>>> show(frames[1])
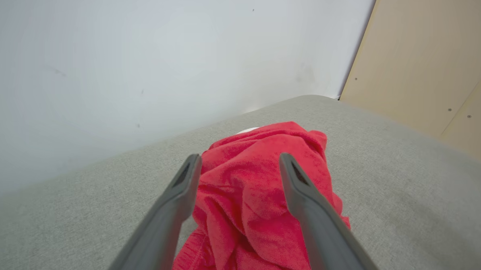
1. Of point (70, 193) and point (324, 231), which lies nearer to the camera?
point (324, 231)
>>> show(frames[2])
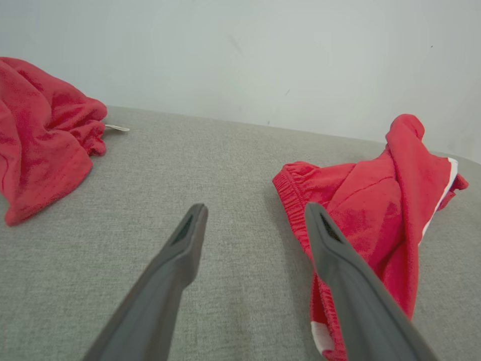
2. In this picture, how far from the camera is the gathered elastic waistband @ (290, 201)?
19.3 centimeters
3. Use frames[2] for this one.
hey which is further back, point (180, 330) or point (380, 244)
point (380, 244)
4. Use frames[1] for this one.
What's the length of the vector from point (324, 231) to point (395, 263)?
20.3 centimeters
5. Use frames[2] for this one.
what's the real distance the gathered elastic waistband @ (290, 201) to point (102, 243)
13.6 centimeters
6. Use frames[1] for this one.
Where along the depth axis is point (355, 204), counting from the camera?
25.2 centimeters
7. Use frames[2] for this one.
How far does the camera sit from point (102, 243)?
16.7 centimeters
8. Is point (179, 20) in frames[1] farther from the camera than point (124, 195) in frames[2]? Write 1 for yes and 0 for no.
1
